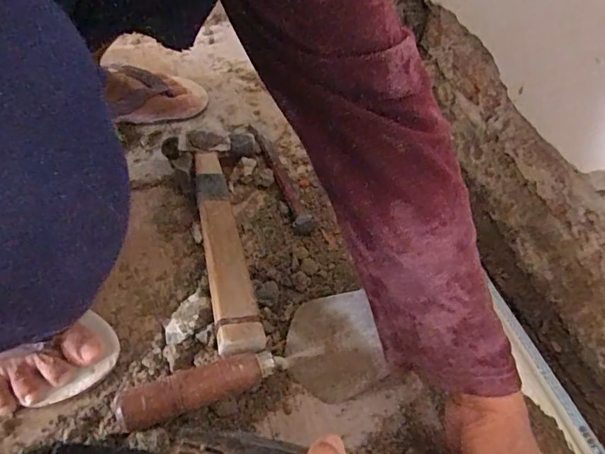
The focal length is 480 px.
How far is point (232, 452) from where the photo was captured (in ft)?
0.959

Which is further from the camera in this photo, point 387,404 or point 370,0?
point 387,404

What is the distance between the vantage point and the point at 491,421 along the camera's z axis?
34.7 centimetres

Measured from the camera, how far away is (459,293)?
1.097ft

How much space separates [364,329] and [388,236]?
0.149m

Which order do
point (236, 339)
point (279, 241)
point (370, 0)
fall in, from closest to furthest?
point (370, 0)
point (236, 339)
point (279, 241)

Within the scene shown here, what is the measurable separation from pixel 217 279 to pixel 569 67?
0.372 meters

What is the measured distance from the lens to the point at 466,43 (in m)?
0.597

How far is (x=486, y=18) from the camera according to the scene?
0.519m

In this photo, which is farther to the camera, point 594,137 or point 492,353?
point 594,137

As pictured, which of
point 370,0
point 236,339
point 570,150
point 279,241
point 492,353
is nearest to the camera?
point 370,0

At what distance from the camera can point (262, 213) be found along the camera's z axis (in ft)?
1.842

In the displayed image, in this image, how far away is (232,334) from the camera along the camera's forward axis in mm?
412

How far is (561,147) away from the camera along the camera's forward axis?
1.517ft

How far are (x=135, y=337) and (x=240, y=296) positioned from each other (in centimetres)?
11.6

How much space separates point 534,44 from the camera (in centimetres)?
46.4

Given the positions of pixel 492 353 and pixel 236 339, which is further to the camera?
pixel 236 339

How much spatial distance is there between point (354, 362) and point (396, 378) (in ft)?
0.157

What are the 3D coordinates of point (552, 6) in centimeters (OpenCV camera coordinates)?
(22.4, -19.9, 43.5)

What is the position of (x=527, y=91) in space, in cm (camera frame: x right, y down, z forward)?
(22.7, -13.7, 48.9)

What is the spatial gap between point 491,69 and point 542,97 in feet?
0.392

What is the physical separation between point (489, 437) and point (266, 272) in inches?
10.00

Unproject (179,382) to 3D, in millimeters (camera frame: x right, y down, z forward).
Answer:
(-96, 122, 379)
